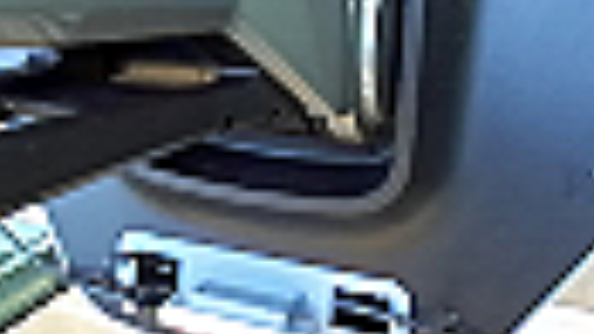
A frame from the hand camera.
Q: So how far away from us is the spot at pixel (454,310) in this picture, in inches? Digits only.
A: 15
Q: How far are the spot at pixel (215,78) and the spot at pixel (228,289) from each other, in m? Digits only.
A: 0.21
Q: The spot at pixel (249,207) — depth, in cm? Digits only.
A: 43
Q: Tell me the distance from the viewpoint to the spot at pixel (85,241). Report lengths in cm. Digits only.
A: 50
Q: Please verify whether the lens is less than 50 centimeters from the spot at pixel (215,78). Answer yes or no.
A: yes
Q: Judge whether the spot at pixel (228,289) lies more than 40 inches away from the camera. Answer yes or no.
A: no
